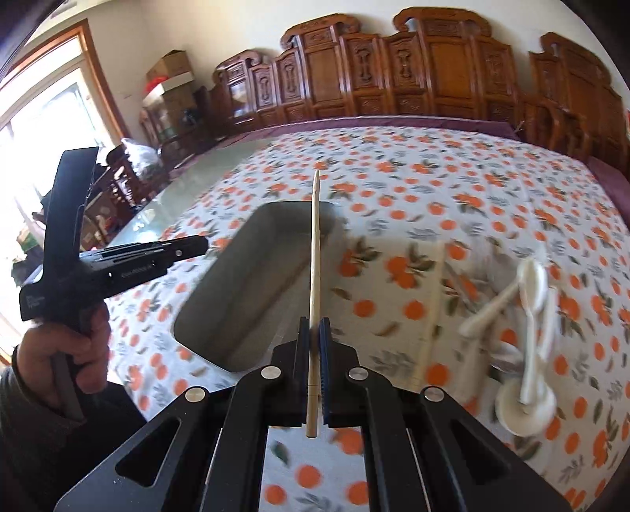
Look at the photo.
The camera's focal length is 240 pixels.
Query: Determine whether the metal tray located at (221, 299) is positioned at a distance of less than 10 centimetres from the camera. Answer yes or no.
Result: no
Query: What depth does the camera see the spot at (169, 91) at? Roughly is fine. Write numbers in words.
Result: one hundred twenty-nine centimetres
Query: Now find how far the spot at (368, 78) is from the metal tray located at (221, 299). Roughly is fine. Write numbers in words.
Result: one hundred thirty-two centimetres
Query: Next: the spot at (368, 78) or the spot at (384, 372), which is closer to the camera?
Result: the spot at (384, 372)
Query: What depth would a depth sensor at the camera report for the spot at (181, 193)? Roughly is fine. Write numbers in words.
Result: sixty-five centimetres
